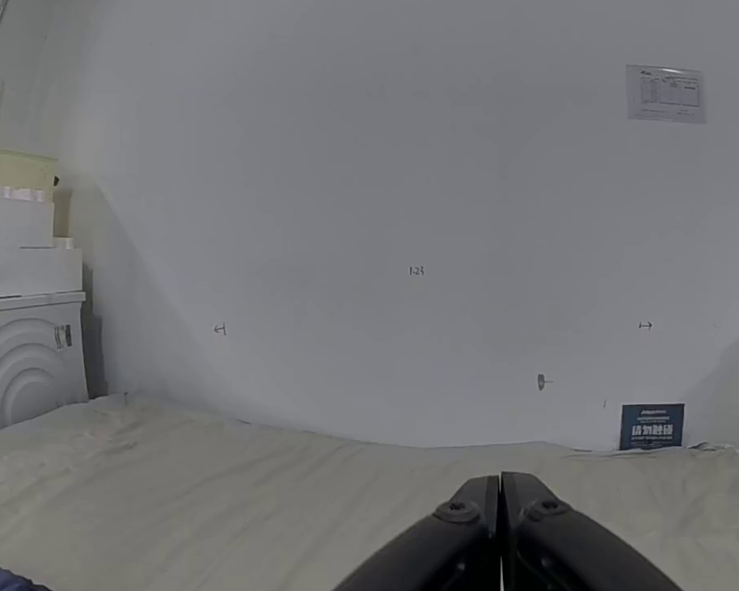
How much distance separates the camera from the spot at column 324, row 6, in centimetres? No need to be exact. Spell it out. One hundred twenty-one centimetres
Looking at this photo, would you say the spot at column 465, row 349 is nearer to the camera than the spot at column 437, row 537? No
Depth of the spot at column 567, row 392 from the viewer, in centimetres? No need to be exact. Spell it out. One hundred two centimetres
whether the spot at column 133, row 213 is farther from the viewer than the spot at column 535, row 10 Yes
depth of the spot at column 685, row 293
(in centimetres) No need to be exact. Spell it out. Ninety centimetres
